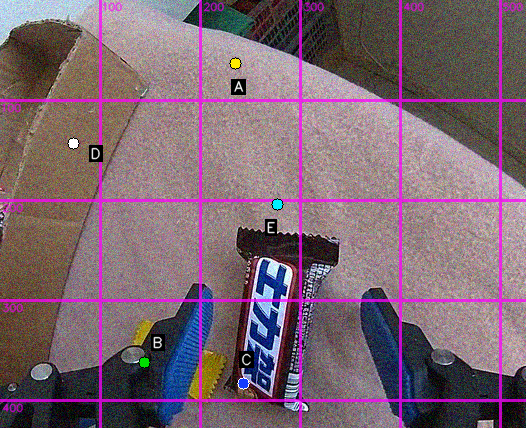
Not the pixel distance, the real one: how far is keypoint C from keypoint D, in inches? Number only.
5.6
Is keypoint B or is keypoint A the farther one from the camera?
keypoint A
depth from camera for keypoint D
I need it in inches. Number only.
5.9
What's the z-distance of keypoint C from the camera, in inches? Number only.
4.5
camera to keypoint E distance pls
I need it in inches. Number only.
5.5
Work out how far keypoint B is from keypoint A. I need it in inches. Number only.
5.8
